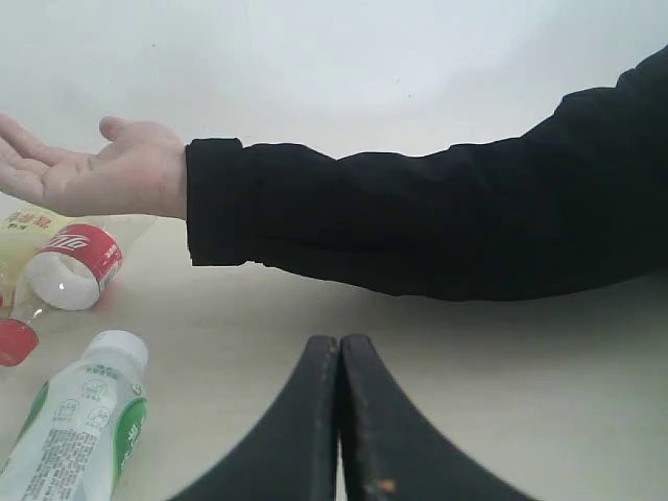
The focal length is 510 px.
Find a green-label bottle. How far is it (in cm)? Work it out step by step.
Position in the image: (77, 427)
Endpoints: (35, 402), (133, 448)
Span in pixels = √((133 - 35)² + (448 - 402)²) = 108 px
Real span ≈ 5.9 cm
Distance = focal length · real span / span in pixels = 510 · 5.9 / 108 = 27.9 cm
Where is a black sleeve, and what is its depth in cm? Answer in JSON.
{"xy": [416, 219], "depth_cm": 30.8}
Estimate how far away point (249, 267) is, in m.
0.46
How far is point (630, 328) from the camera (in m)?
0.37
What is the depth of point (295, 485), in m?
0.06
